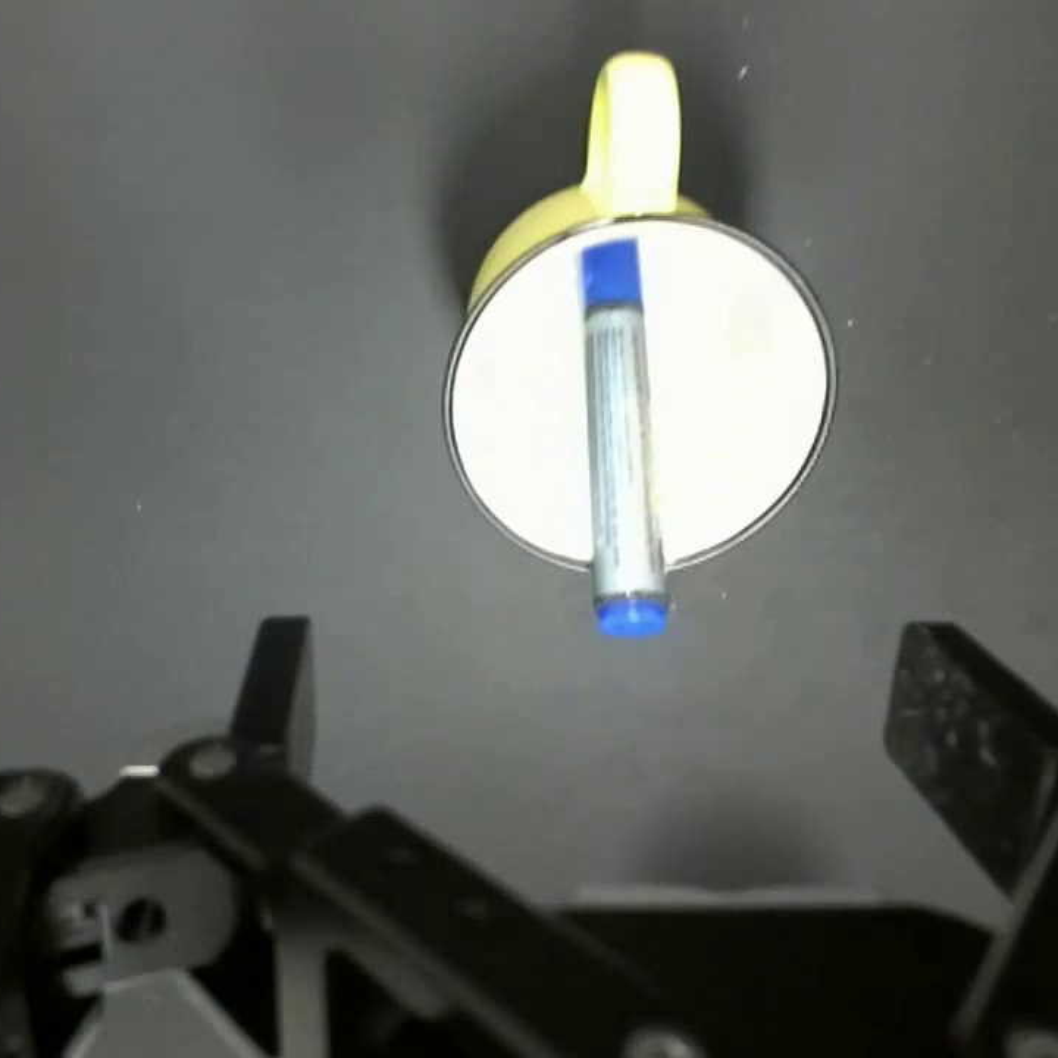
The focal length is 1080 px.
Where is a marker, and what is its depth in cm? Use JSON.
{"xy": [622, 443], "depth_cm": 28.1}
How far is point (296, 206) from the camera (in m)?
0.345
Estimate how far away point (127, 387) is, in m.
0.377
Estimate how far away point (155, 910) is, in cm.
11.4
